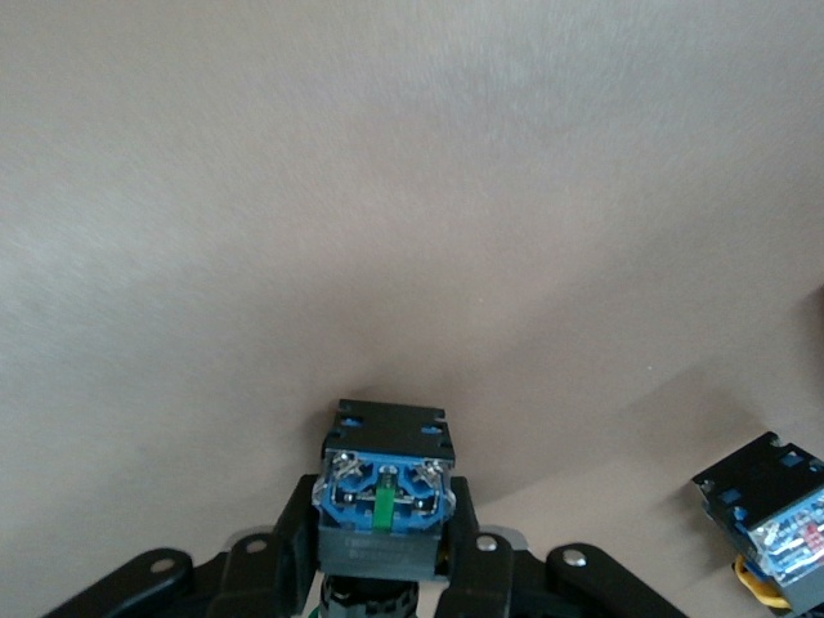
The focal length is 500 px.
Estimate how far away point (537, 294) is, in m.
0.152
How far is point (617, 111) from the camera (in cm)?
14.0
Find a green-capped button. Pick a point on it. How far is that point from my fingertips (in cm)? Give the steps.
Where the fingertips would meet: at (384, 503), depth ≈ 16.4 cm
Green-capped button: at (384, 496), depth ≈ 12.8 cm
Ahead = object depth - fingertip depth = 12.8 - 16.4 = -3.6 cm
Right of the fingertips ≈ 0.2 cm
Down from the fingertips ≈ -1.6 cm
Distance = sqrt(ahead^2 + right^2 + down^2) = sqrt((-3.6)^2 + 0.2^2 + (-1.6)^2) = 3.9 cm
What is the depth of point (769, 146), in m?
0.146
